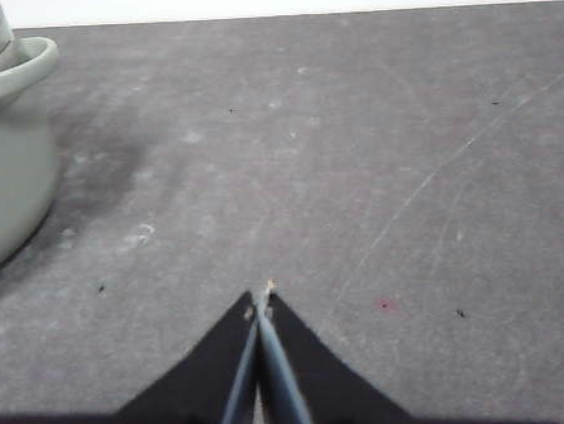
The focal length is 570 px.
the depth at the spot at (218, 99)?

0.535 metres

What distance separates the spot at (156, 328) from the spot at (48, 70)?

0.147 metres

I want to know how far the spot at (515, 181) is from the camera.

0.384 metres

